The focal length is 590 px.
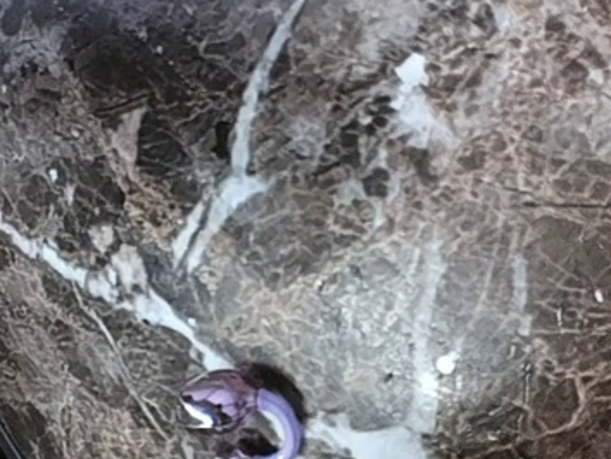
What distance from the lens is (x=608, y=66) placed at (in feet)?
0.29

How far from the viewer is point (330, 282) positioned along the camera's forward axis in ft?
0.39

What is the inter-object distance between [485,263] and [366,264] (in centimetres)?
2.4

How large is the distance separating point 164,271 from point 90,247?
0.03m

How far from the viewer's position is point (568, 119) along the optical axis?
9.3cm

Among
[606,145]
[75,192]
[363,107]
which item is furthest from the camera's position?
[75,192]

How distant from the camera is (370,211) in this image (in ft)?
0.37

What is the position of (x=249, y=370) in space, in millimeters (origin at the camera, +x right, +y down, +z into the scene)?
(-13, 31, 129)

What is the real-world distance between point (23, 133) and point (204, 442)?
0.382 feet

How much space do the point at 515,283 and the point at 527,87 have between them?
3.4 centimetres

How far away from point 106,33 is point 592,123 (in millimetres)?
128

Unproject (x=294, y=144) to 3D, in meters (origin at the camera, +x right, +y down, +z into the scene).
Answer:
(-0.002, -0.018, 0.122)

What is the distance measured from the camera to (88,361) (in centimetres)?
16.1

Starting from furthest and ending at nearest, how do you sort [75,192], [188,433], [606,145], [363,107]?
[75,192] > [188,433] > [363,107] > [606,145]

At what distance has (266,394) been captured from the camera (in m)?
0.12

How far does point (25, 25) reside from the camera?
18.0 centimetres

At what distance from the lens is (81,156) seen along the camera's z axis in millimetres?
161

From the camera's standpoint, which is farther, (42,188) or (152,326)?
(42,188)

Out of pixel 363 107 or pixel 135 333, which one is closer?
pixel 363 107

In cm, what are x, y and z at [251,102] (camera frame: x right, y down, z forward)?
(-1.2, -2.8, 12.8)

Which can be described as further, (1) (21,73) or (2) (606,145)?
(1) (21,73)

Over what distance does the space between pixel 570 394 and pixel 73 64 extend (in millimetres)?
156

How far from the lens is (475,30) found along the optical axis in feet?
0.33
